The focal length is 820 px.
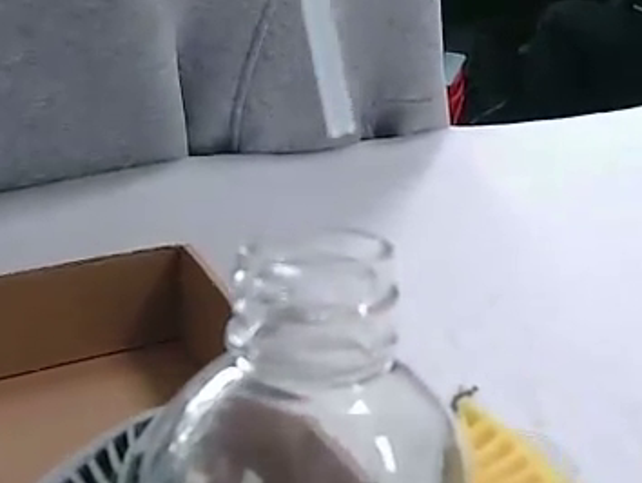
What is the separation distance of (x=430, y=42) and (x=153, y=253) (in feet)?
1.04

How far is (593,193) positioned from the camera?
0.62 m

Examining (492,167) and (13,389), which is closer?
(13,389)

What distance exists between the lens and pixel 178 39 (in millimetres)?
559

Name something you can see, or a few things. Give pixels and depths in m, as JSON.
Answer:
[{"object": "cardboard box", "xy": [55, 315], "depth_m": 0.407}]

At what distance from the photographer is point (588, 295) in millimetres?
502

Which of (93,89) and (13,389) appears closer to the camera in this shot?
(13,389)

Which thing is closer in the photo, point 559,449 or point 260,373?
point 260,373

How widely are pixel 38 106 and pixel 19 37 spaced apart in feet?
0.16

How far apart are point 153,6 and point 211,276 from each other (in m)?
0.22

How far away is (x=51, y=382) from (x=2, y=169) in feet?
0.68

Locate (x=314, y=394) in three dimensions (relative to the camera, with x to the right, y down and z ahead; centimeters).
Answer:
(-0.1, 2.0, 10.7)

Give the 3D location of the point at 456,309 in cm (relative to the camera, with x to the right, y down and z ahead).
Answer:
(7.8, 3.9, 47.7)

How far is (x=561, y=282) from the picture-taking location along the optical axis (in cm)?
51.2

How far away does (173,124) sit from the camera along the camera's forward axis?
0.60 m

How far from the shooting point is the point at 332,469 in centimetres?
10.3

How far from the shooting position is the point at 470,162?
0.66 m

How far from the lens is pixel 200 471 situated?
10.3 centimetres
